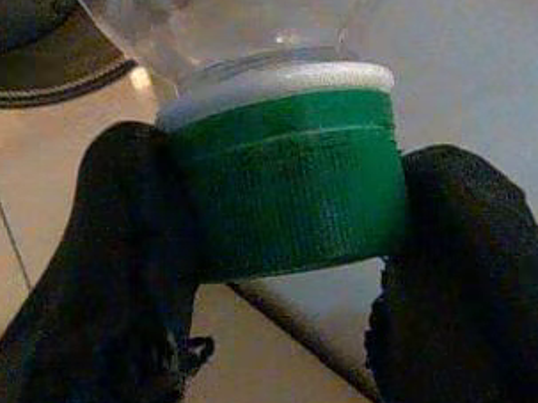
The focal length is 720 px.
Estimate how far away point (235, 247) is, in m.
0.08
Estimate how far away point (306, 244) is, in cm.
7.8
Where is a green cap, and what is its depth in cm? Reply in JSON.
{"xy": [288, 174], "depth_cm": 7.9}
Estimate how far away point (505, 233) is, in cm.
7.4
